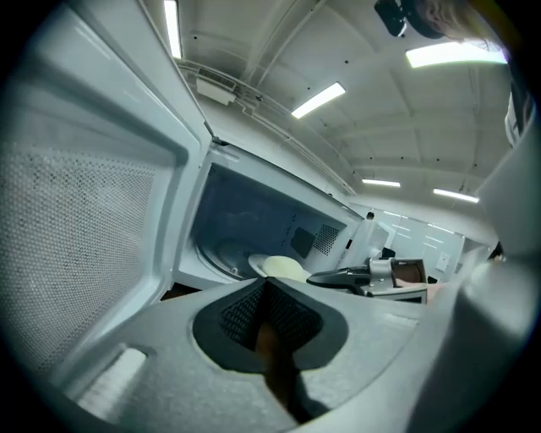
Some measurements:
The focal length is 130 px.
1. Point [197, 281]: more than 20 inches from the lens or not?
No.
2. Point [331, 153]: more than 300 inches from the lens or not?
No.
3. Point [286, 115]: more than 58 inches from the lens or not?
Yes.
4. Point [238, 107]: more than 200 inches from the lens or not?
No.
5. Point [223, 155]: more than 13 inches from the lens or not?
No.
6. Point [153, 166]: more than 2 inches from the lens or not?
Yes.
